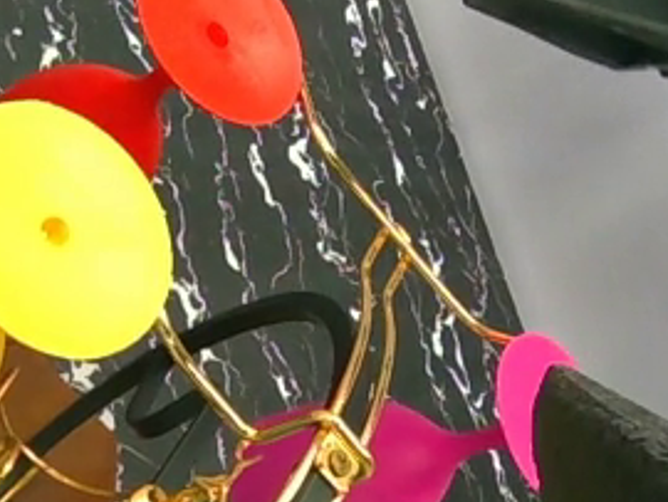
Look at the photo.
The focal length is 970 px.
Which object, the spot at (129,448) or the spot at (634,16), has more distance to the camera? The spot at (129,448)
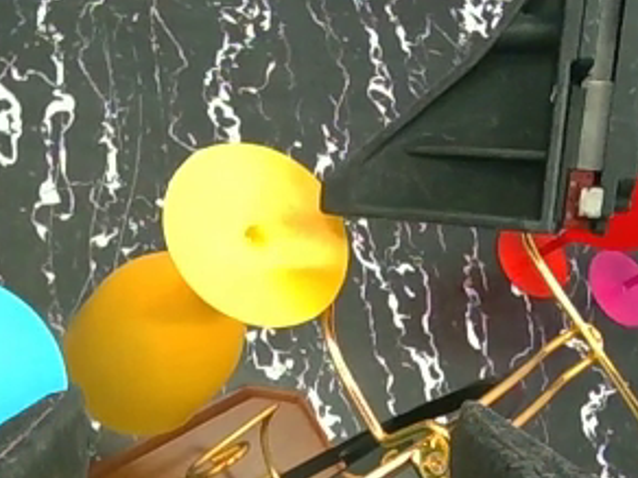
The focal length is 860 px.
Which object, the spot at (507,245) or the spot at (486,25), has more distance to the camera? The spot at (486,25)
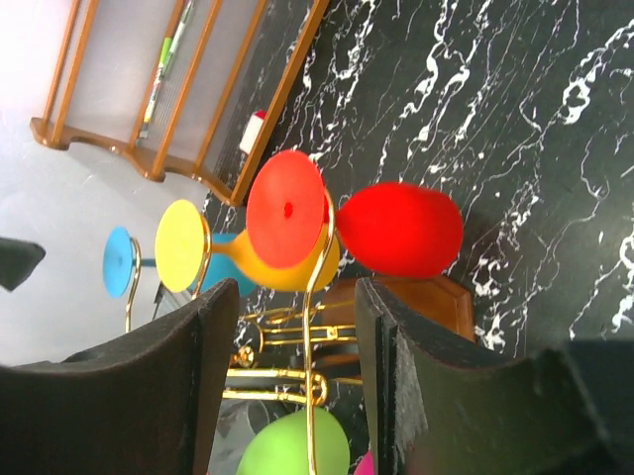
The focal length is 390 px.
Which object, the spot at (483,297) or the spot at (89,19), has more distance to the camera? The spot at (89,19)
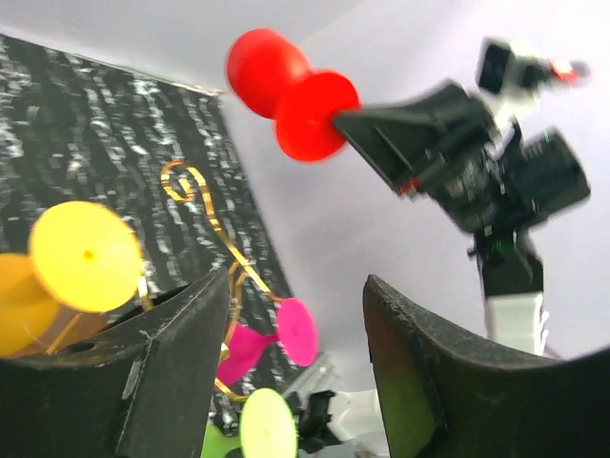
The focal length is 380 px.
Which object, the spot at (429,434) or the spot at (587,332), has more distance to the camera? The spot at (587,332)
